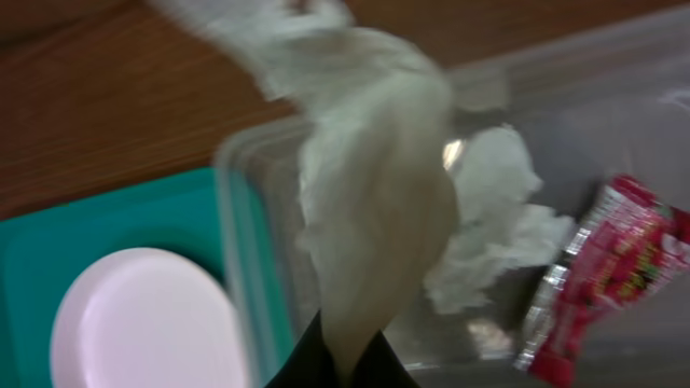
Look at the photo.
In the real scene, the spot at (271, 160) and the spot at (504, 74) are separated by 7.2 inches, point to point.
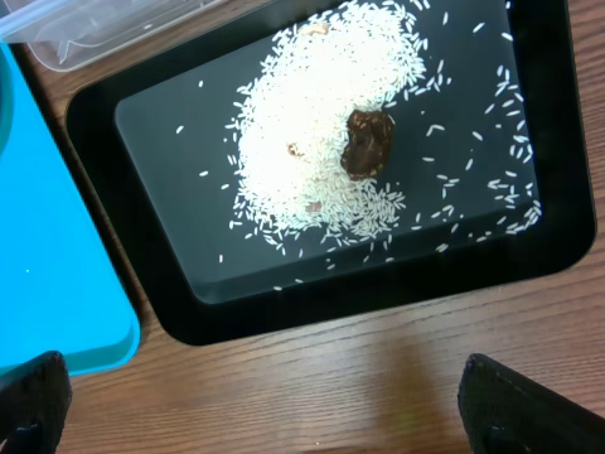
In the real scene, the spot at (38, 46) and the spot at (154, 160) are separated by 4.2 inches, point to point.
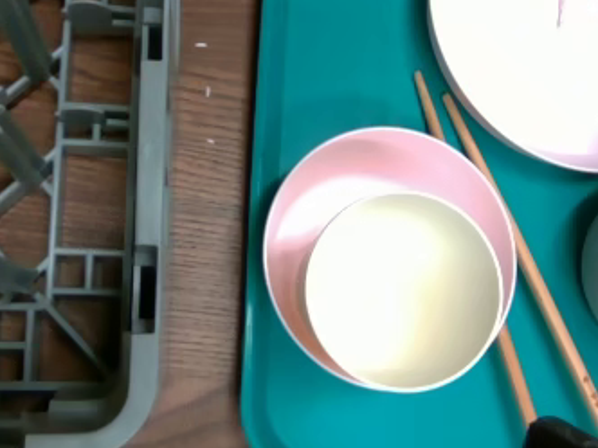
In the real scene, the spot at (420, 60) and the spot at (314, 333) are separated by 7.1 inches, point to point.
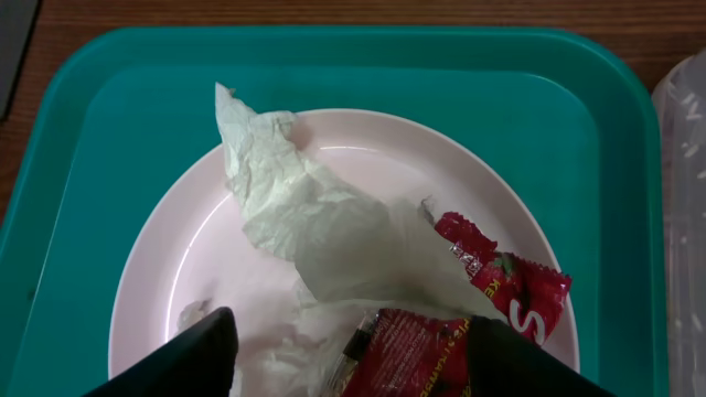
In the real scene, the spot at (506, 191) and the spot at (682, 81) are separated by 3.7 inches, point to point.
